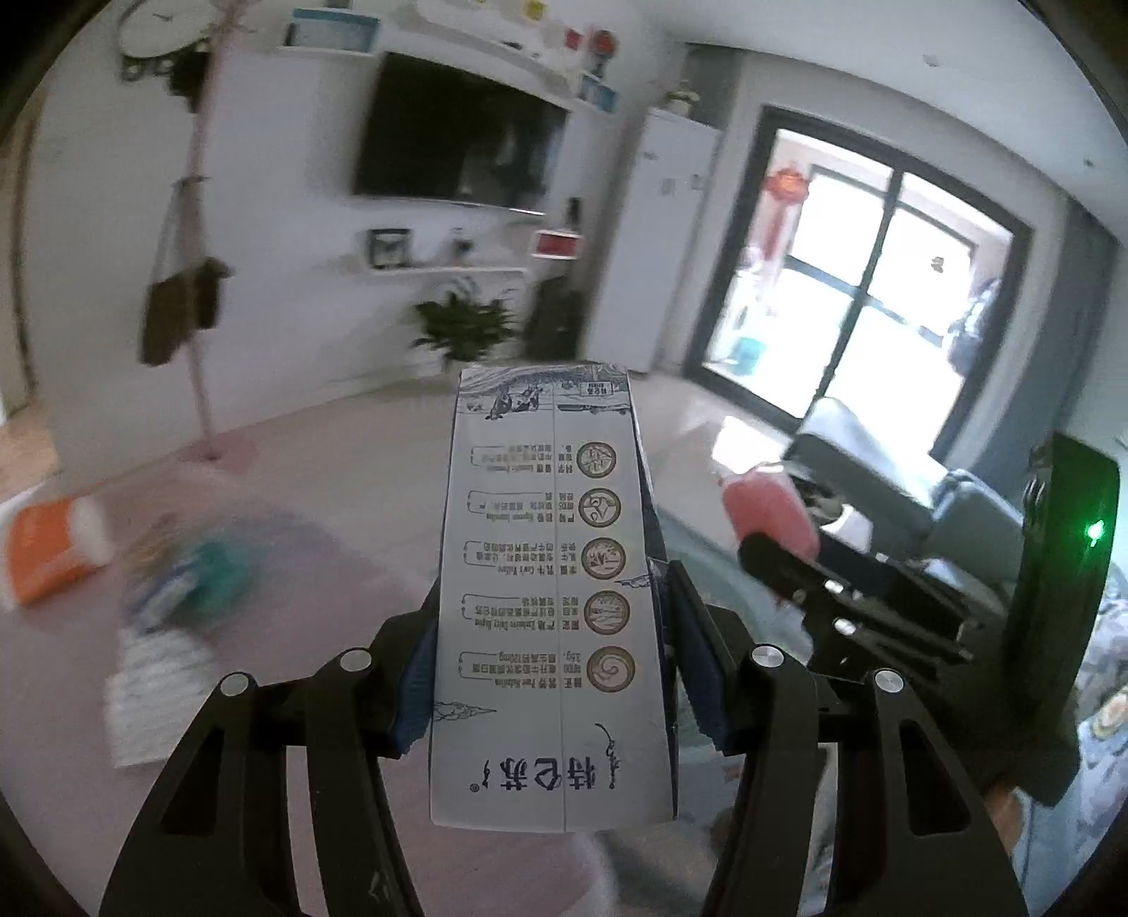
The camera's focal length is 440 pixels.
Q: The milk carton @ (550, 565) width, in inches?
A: 2.1 inches
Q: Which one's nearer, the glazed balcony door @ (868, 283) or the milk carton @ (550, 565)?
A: the milk carton
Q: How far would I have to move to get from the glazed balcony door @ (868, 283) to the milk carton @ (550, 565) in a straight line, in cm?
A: 292.1 centimeters
